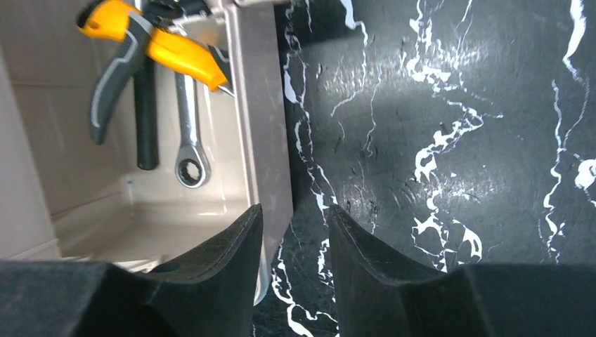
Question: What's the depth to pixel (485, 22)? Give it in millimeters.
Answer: 208

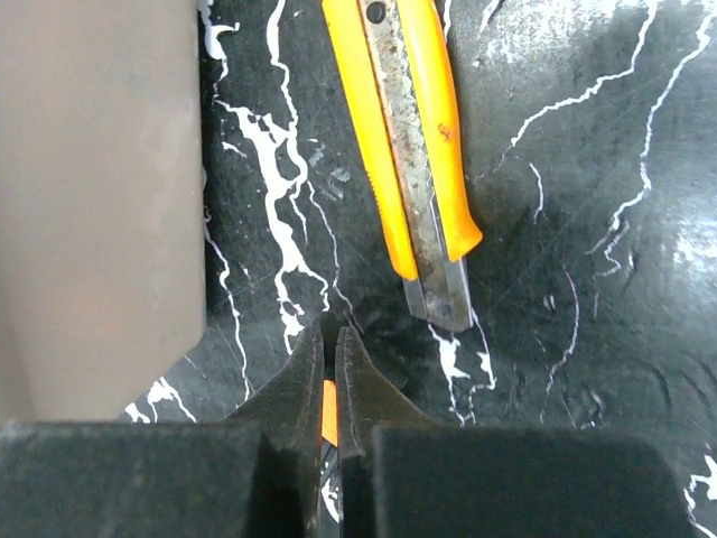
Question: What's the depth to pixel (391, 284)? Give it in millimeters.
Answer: 171

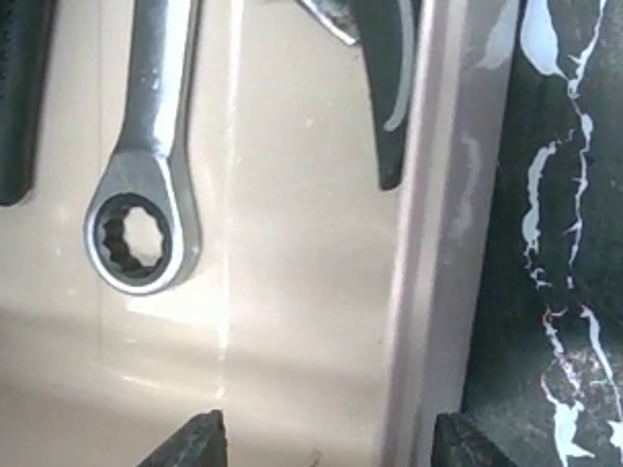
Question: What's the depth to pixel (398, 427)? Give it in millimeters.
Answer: 134

